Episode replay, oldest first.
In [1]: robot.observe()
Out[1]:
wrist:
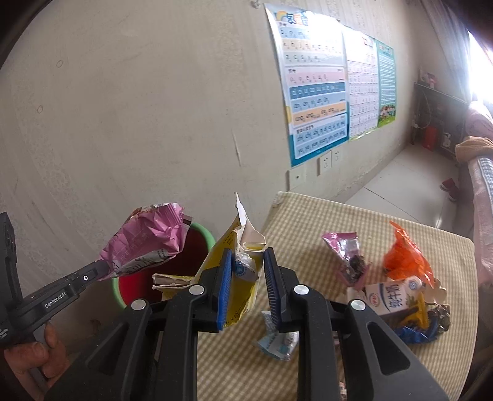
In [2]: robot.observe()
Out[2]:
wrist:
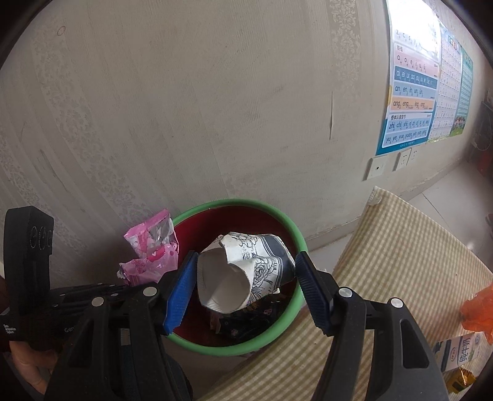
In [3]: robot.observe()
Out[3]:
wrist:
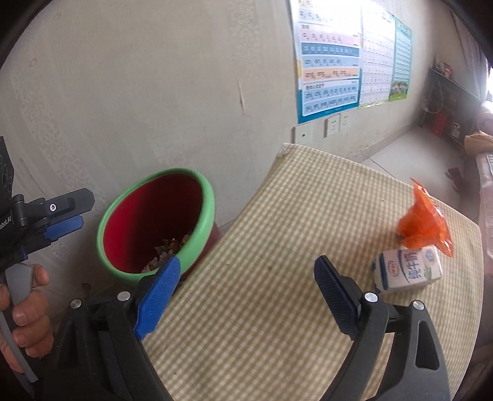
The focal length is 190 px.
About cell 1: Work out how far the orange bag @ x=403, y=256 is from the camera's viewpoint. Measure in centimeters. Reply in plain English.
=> That's 20.1 centimetres.
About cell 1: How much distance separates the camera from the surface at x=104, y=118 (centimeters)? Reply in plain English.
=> It's about 29.5 centimetres away.
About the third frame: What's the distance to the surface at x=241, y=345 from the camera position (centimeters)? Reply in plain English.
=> It's about 18.3 centimetres away.
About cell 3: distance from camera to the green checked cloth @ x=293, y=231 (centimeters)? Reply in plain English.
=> It's roughly 27.2 centimetres from the lens.
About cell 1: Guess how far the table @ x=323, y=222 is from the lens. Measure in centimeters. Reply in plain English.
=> 37.5 centimetres or so.
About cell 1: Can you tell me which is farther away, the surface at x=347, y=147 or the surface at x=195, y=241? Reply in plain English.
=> My answer is the surface at x=347, y=147.
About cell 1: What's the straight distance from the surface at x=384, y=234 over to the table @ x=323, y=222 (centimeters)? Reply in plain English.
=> It's about 13.9 centimetres.
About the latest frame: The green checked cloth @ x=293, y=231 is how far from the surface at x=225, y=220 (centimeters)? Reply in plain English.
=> Around 47.7 centimetres.
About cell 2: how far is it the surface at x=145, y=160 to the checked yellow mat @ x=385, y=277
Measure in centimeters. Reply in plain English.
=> Around 44.1 centimetres, point to point.
